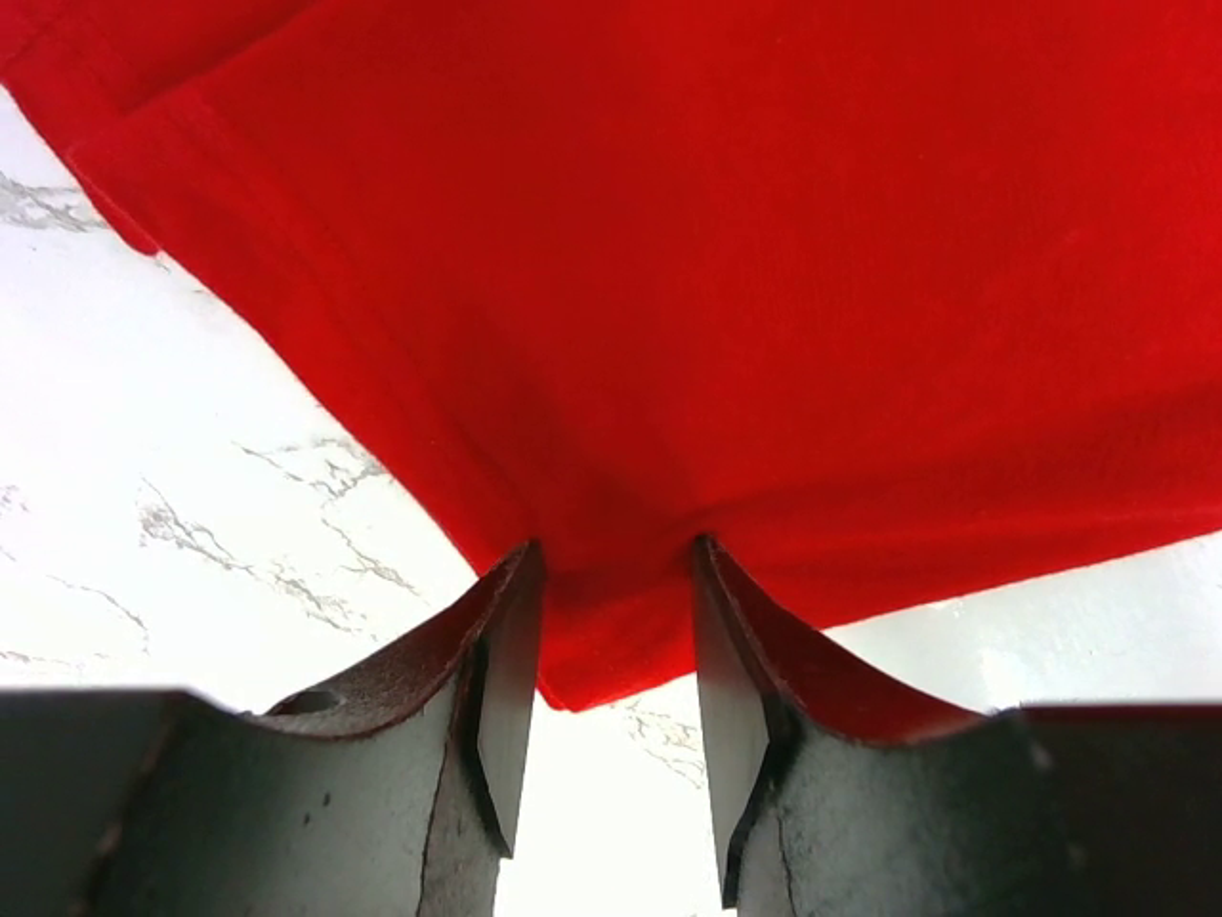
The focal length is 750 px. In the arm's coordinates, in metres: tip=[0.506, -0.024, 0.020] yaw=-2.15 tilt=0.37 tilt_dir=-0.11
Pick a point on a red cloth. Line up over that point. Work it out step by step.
Red cloth: at (842, 287)
Spot straight below the gripper: (615, 549)
Offset right in the picture: about 0.037 m
Offset up in the picture: about 0.055 m
Picture right, in the arm's axes = (cos(yaw), sin(yaw)) = (cos(-2.15), sin(-2.15)) = (-0.547, -0.837)
Picture up, in the arm's axes = (-sin(yaw), cos(yaw)) = (0.837, -0.547)
Move = offset right * picture right + offset up * picture up = 0.037 * (-0.547, -0.837) + 0.055 * (0.837, -0.547) = (0.026, -0.061) m
New position = tip + move = (0.506, -0.024) + (0.026, -0.061) = (0.532, -0.085) m
Length of the move = sqrt(0.026^2 + (-0.061)^2) = 0.066 m
Lined up before the move (within 0.02 m)? 0.066 >= 0.02, so no
